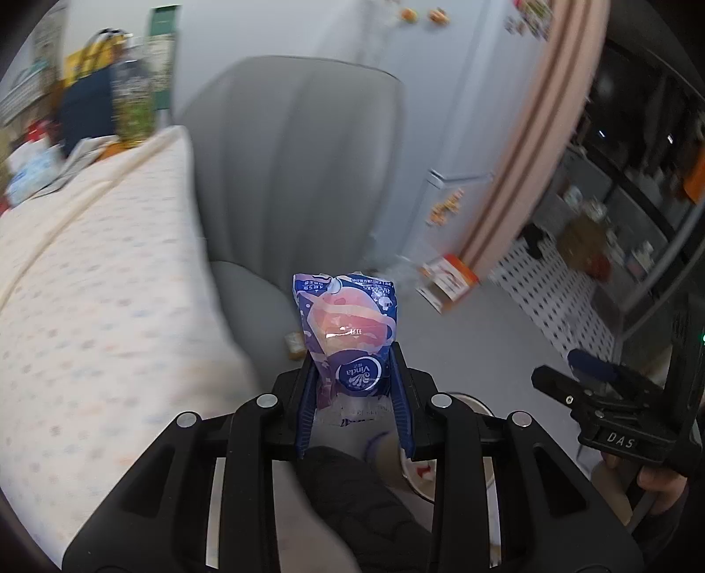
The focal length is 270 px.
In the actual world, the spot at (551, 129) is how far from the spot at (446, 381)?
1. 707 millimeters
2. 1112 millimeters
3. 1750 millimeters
2

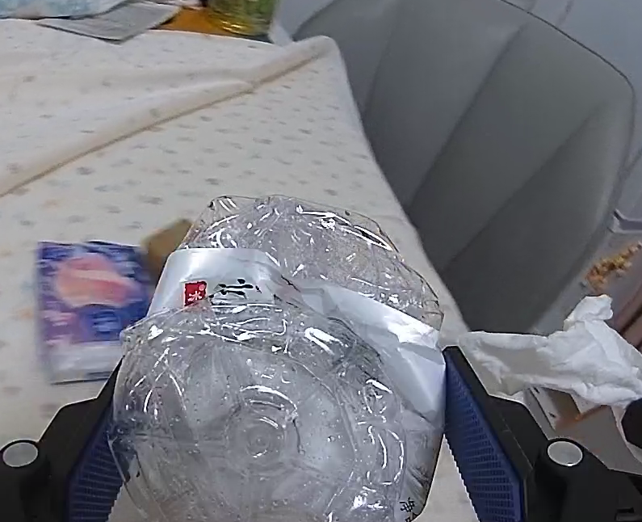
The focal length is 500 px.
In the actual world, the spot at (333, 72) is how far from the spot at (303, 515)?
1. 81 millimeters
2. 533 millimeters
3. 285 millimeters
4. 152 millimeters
2

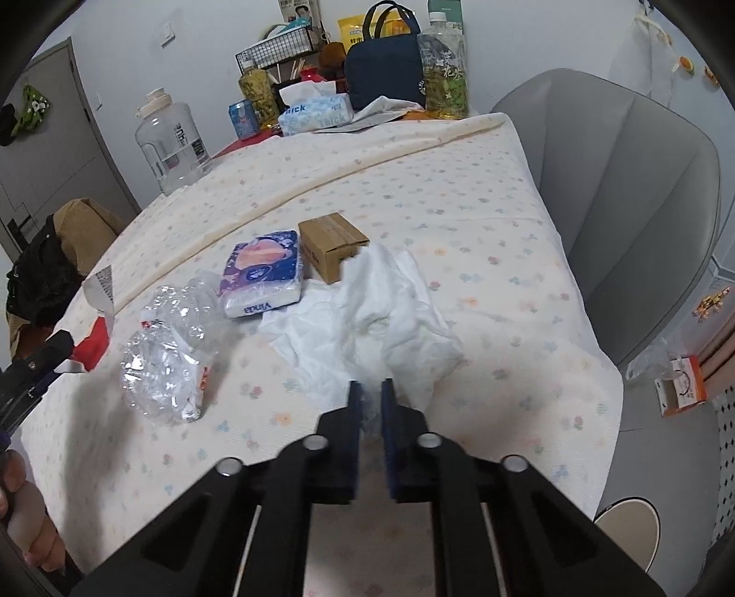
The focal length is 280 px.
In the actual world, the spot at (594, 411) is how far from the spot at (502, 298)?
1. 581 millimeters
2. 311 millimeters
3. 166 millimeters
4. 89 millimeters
4

